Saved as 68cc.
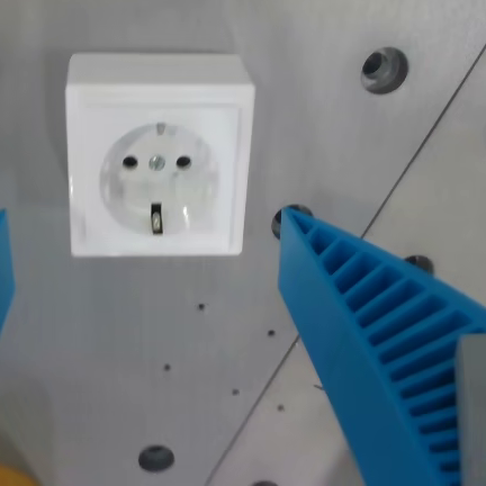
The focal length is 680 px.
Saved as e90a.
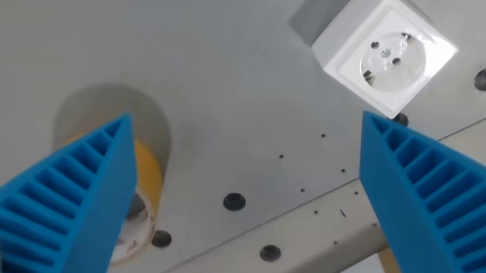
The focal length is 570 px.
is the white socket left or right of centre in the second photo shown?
Right
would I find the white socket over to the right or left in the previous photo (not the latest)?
Left
